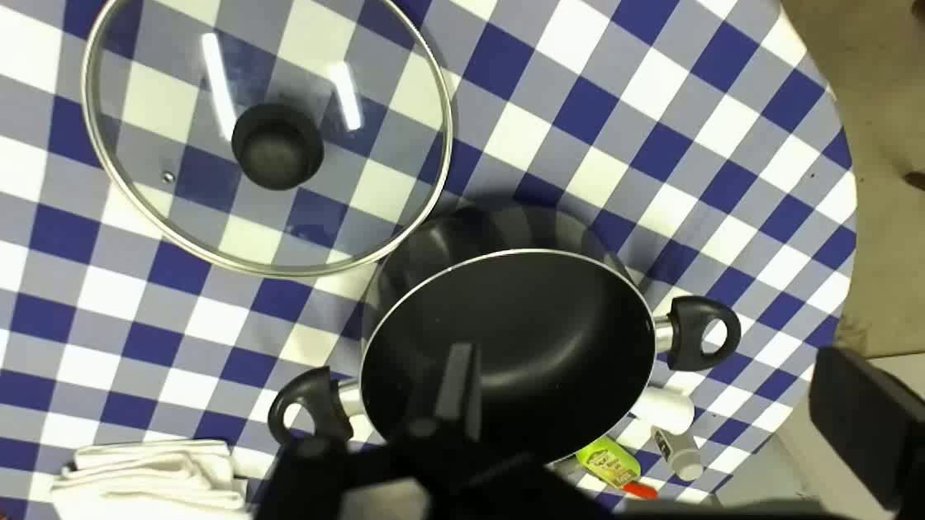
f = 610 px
Question: Measured side to side, is the dark round knob larger than 0.071 m? Answer yes or no.
Answer: No.

Question: Along the viewing direction, how far away is the lid at (x=269, y=108)?
Answer: 0.41 m.

Question: For this image, determine the depth of the dark round knob.
Answer: 0.40 m.

